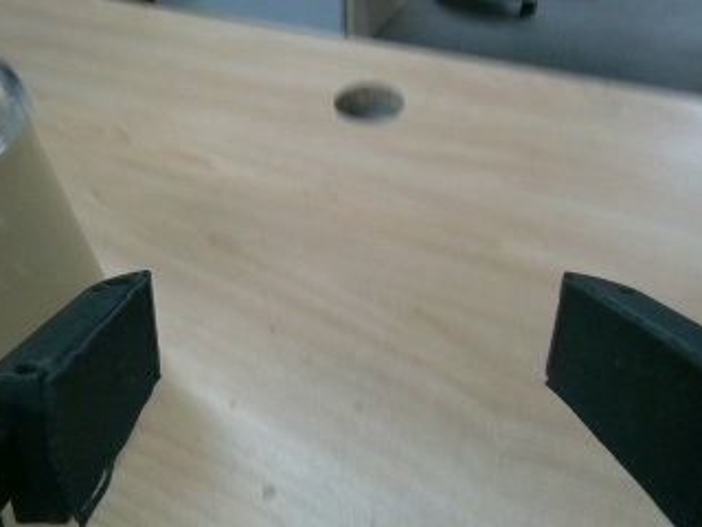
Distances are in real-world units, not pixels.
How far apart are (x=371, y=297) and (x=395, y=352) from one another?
0.031 meters

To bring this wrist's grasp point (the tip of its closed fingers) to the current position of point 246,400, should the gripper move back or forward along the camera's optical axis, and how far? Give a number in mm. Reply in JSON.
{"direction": "forward", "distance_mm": 84}

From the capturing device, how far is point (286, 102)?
1.122ft

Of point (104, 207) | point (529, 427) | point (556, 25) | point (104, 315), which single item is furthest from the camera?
point (556, 25)

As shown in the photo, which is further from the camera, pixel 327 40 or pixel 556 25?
pixel 556 25

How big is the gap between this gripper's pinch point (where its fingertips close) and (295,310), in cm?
11.8

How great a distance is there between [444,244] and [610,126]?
15.6 cm

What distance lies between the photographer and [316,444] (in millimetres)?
186

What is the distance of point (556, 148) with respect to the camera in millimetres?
305

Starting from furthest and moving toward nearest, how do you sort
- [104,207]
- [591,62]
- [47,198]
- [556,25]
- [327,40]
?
[556,25] → [591,62] → [327,40] → [104,207] → [47,198]

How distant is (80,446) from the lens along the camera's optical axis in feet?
0.206

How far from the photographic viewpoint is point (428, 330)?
0.220m

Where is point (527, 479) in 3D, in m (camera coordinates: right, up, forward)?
(0.064, -0.079, 0.180)

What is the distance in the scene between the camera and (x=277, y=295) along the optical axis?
232 mm

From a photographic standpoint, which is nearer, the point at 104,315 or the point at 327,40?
the point at 104,315

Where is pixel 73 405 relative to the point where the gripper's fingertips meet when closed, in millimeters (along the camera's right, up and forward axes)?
(-37, -13, -51)

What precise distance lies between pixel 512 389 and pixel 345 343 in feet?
0.235

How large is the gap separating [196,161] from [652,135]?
0.945 feet

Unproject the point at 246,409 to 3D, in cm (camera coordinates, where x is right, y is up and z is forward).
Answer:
(-4.3, -6.1, 19.5)

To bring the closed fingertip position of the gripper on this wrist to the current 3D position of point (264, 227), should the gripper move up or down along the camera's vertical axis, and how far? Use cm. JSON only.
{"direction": "up", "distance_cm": 2.7}

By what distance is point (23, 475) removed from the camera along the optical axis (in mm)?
58

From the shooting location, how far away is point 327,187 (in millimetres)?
283

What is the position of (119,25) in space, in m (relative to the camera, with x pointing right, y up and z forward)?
(-0.219, 0.226, 0.432)

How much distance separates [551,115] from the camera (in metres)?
0.328

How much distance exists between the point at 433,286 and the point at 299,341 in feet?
0.232

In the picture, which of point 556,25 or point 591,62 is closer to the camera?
point 591,62

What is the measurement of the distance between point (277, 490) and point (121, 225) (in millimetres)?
173
